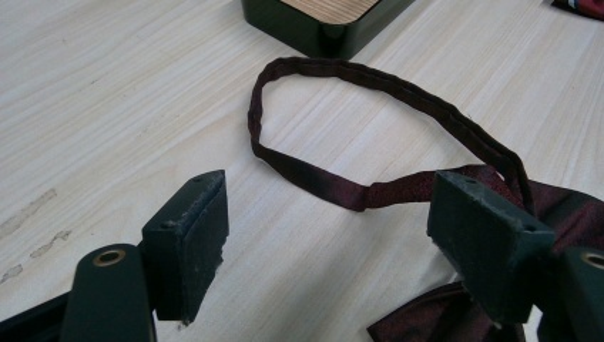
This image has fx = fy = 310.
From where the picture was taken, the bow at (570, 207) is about 14.3 cm away.
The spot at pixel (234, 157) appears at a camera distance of 17.3 cm.
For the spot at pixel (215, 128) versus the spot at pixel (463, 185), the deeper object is the spot at pixel (215, 128).
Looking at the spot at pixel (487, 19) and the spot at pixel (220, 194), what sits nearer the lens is the spot at pixel (220, 194).
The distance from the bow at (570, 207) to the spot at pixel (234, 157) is 16.7 cm.
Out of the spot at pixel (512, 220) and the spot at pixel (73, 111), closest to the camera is the spot at pixel (512, 220).
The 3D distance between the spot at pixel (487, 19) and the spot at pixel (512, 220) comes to 23.4 cm.
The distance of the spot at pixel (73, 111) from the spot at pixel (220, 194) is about 16.0 cm.
